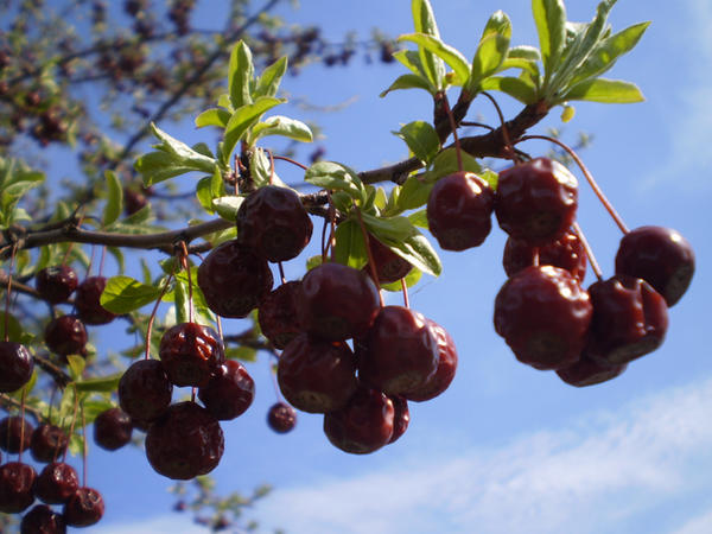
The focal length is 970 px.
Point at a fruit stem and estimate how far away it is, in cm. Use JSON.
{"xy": [587, 178], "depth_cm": 16.5}
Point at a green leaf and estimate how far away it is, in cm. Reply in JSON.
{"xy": [605, 91], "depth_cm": 17.1}
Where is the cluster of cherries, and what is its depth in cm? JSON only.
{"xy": [560, 272], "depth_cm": 15.0}
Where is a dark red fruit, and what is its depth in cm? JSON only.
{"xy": [544, 317], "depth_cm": 14.4}
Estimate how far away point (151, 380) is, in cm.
19.3
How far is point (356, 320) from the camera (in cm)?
15.7
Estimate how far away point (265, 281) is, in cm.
18.9
